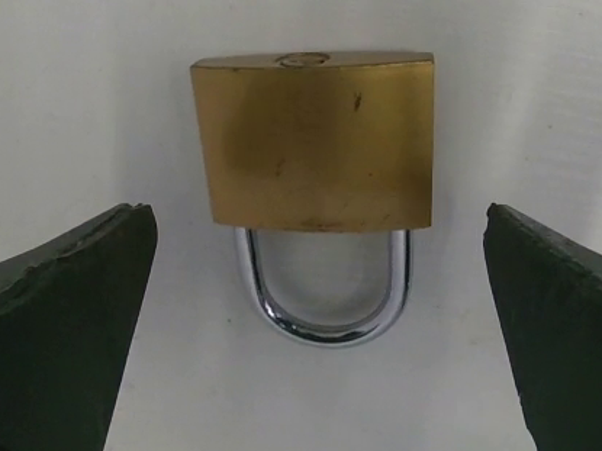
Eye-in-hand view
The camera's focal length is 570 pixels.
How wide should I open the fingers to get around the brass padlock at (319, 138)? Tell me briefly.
About 65 mm, judging by the image.
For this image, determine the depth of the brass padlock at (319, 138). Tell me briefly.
Maybe 156 mm.
